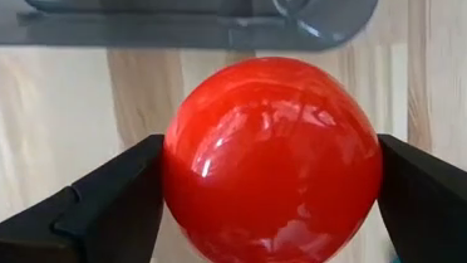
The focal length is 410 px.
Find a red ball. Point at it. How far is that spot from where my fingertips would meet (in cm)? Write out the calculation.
Where the fingertips would meet: at (277, 157), depth ≈ 11.0 cm
Red ball: at (271, 159), depth ≈ 8.8 cm
Forward = object depth - fingertip depth = 8.8 - 11.0 = -2.2 cm
Right of the fingertips ≈ -0.3 cm
Down from the fingertips ≈ -0.3 cm
Total distance = sqrt(forward^2 + right^2 + down^2) = sqrt((-2.2)^2 + (-0.3)^2 + (-0.3)^2) = 2.2 cm
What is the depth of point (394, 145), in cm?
9.9
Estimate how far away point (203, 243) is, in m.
0.093
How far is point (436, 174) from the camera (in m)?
0.081
